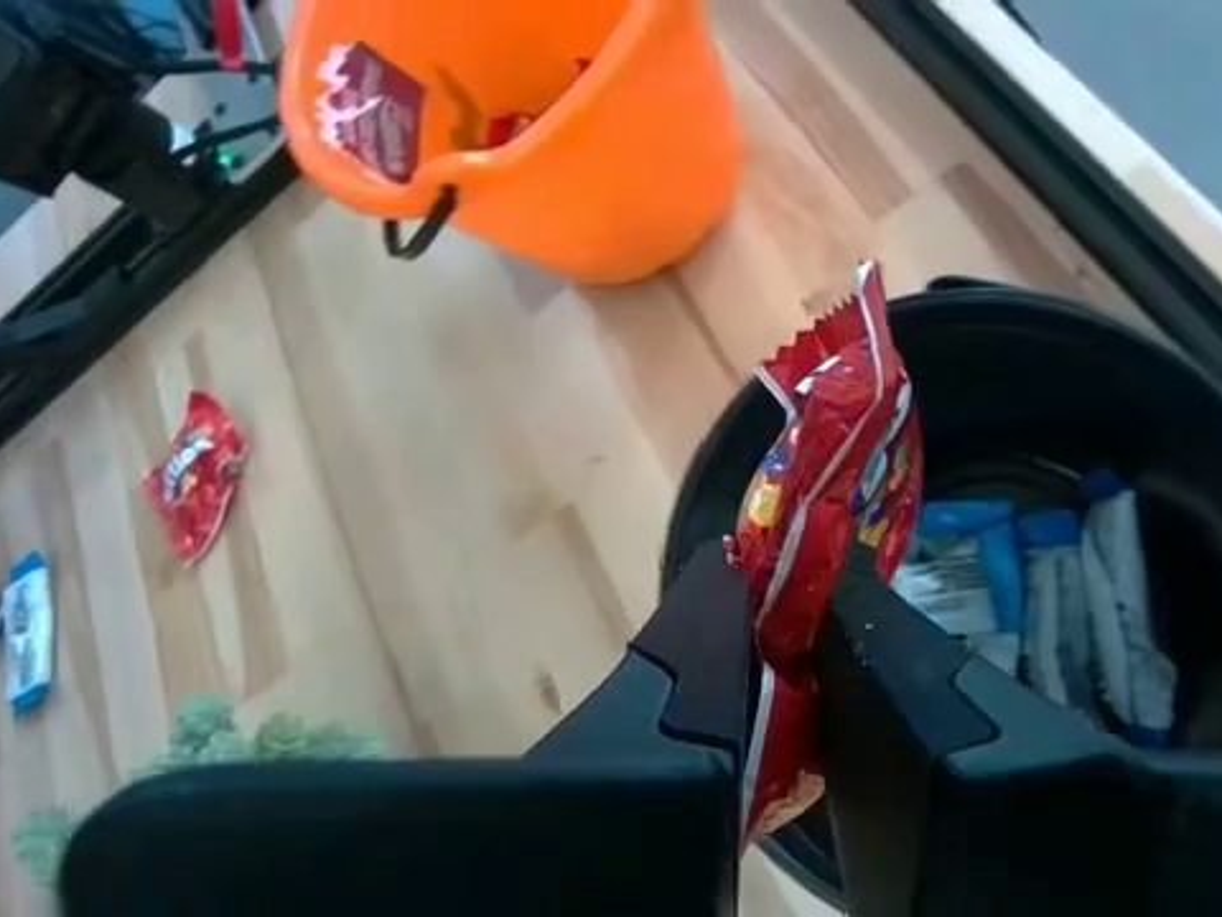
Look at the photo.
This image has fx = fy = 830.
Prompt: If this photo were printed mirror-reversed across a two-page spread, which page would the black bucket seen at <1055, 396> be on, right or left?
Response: left

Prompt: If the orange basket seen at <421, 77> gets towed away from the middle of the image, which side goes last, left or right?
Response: right

